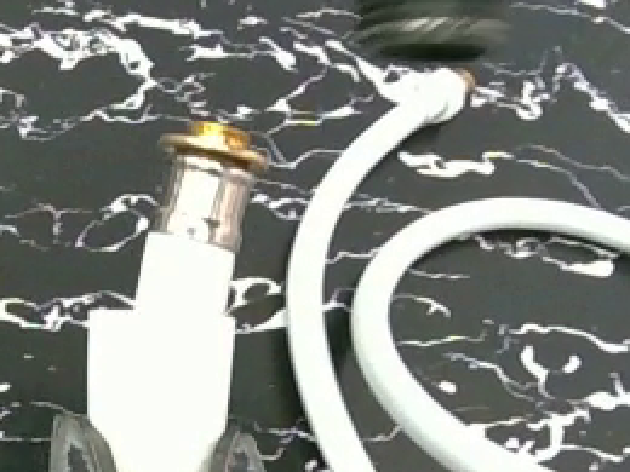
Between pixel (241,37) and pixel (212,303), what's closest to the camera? pixel (212,303)
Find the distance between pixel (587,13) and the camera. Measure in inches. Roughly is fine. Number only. 24
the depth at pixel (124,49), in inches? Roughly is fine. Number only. 17
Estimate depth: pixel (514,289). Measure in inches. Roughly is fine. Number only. 17
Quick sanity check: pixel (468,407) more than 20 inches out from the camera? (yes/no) No
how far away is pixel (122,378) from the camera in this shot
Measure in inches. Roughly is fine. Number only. 5
